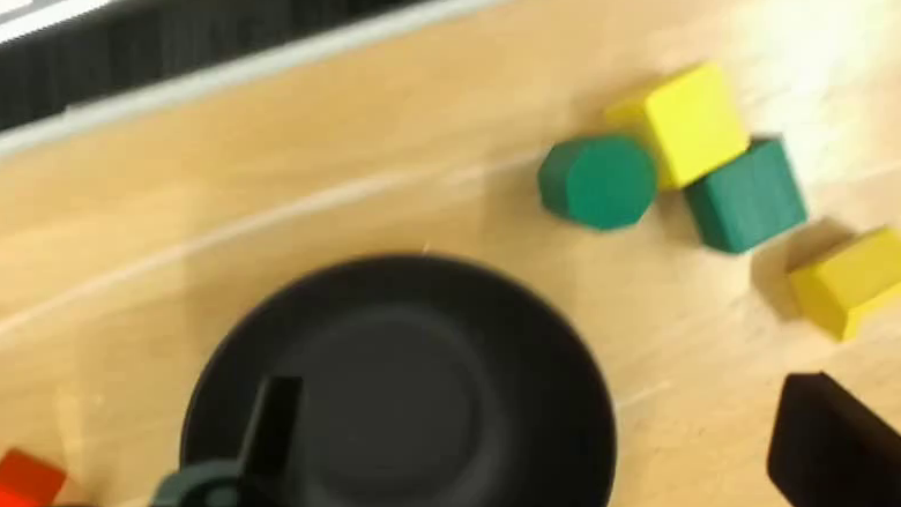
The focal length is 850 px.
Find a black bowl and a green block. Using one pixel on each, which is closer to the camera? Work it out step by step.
Black bowl: pixel (452, 456), depth ≈ 39.3 cm
Green block: pixel (744, 200), depth ≈ 35.6 cm
Depths: 35.6 < 39.3
Closer: green block
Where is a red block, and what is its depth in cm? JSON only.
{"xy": [20, 485], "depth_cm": 34.6}
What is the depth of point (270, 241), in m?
0.36
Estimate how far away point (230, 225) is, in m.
0.36
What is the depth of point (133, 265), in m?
0.36
